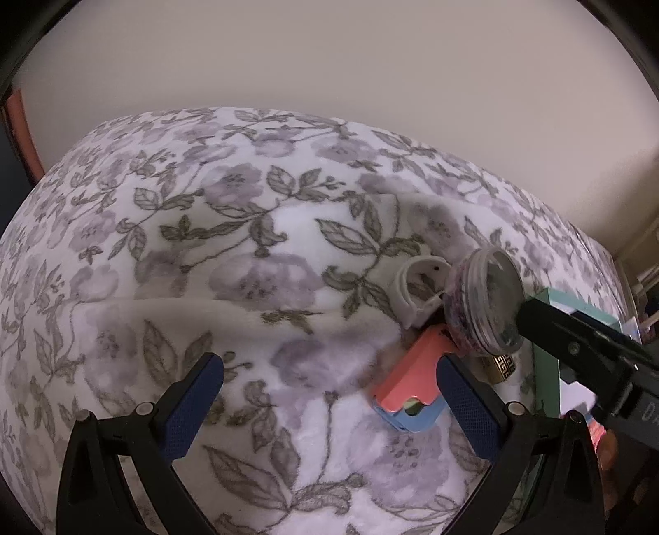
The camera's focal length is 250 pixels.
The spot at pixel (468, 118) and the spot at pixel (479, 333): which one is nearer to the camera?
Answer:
the spot at pixel (479, 333)
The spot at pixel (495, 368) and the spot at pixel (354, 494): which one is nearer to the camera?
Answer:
the spot at pixel (354, 494)
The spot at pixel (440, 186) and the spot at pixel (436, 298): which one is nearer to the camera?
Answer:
the spot at pixel (436, 298)
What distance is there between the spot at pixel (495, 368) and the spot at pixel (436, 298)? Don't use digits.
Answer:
eight centimetres
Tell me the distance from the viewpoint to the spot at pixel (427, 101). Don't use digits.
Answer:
twenty-seven centimetres
